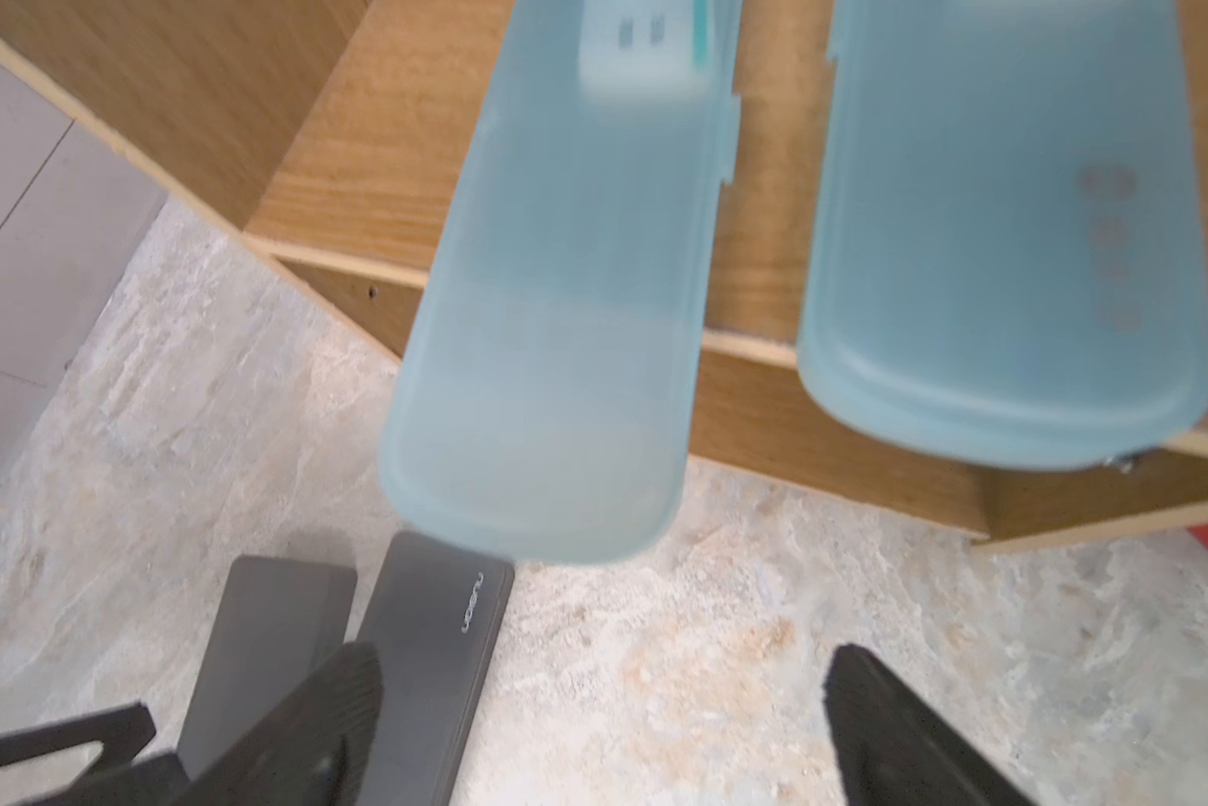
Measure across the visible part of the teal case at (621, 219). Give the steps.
Actual span: about 7.3 cm
Edge pixels: (455, 193), (713, 234)
Span in the image = sqrt((713 - 455)^2 + (234 - 193)^2) = 261 px
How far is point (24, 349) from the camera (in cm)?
46.6
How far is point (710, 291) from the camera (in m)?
0.152
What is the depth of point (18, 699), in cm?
34.3
